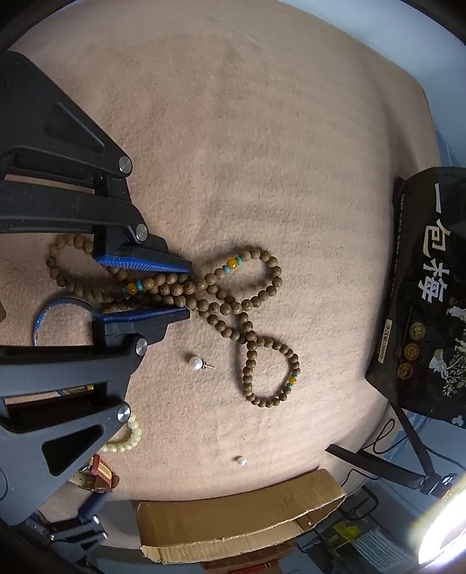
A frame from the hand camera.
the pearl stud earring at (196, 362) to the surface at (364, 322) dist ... 152 millimetres
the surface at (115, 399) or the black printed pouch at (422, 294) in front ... the surface at (115, 399)
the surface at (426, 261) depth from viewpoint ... 146 millimetres
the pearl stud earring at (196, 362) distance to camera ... 128 millimetres
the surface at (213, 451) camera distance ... 150 millimetres
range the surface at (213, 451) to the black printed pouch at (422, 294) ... 231 millimetres
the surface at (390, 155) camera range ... 162 millimetres
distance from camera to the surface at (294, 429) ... 177 millimetres
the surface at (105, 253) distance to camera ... 64 millimetres
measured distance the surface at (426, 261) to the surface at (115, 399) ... 239 millimetres
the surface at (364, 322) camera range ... 180 millimetres
